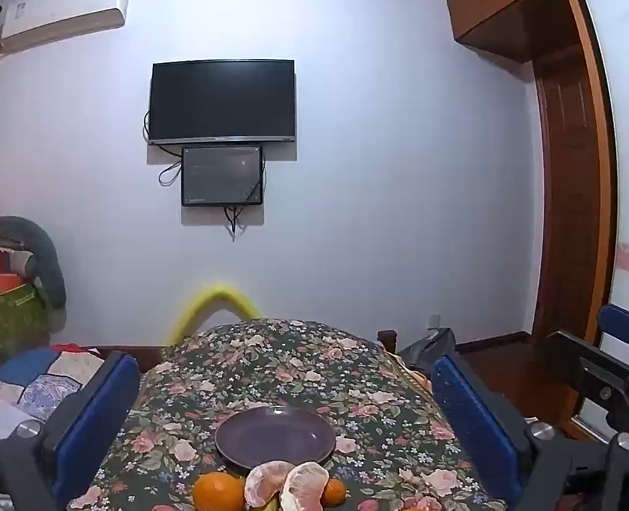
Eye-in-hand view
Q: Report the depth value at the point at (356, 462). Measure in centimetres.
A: 47.6
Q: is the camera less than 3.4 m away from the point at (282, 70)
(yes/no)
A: Yes.
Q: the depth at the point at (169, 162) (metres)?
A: 1.627
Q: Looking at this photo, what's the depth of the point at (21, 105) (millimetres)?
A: 1365
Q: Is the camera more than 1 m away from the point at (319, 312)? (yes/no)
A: Yes.
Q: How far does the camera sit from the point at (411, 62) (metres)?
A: 1.818
